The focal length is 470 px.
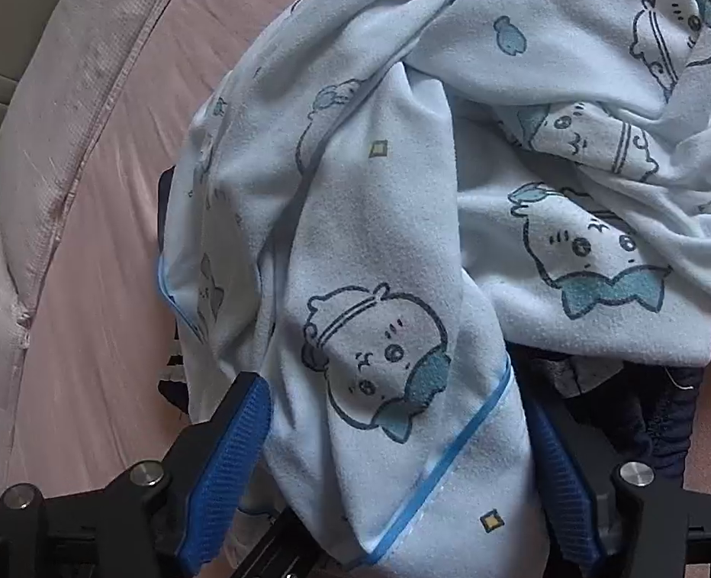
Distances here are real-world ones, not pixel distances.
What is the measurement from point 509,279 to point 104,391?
0.362m

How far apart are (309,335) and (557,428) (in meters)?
0.055

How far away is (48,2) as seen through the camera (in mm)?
574

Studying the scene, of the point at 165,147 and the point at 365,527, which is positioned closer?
the point at 365,527

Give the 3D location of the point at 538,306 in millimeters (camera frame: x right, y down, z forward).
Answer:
(37, 4, 90)

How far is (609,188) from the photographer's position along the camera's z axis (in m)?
0.088

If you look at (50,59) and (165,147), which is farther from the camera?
(50,59)

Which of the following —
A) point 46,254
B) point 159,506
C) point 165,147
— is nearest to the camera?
point 159,506

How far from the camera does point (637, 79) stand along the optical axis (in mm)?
87

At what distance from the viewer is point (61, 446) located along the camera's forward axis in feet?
1.409

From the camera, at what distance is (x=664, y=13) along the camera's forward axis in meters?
0.085

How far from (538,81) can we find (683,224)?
1.79 inches

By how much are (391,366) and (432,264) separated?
0.072 feet

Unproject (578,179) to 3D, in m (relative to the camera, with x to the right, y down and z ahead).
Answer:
(0.048, -0.023, 0.092)

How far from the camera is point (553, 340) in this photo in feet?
0.291

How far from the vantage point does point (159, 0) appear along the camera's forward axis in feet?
1.339

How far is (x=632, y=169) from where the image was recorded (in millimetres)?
84

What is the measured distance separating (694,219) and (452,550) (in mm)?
88

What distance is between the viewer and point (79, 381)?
0.399 metres

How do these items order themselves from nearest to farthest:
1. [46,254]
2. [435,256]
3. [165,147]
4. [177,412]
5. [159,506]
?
[159,506] → [435,256] → [177,412] → [165,147] → [46,254]

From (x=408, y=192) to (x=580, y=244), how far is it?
0.038m

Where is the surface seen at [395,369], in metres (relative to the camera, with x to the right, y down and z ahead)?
(0.008, 0.016, 0.094)

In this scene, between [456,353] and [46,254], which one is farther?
[46,254]
